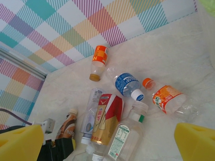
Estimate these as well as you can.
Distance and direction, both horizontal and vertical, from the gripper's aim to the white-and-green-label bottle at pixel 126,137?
Right 44 millimeters and down 177 millimeters
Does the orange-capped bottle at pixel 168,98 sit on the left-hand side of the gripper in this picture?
No
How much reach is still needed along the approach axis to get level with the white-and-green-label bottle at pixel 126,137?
145 millimeters
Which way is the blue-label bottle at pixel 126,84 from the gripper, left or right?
Right
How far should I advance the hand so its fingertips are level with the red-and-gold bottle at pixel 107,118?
205 millimeters
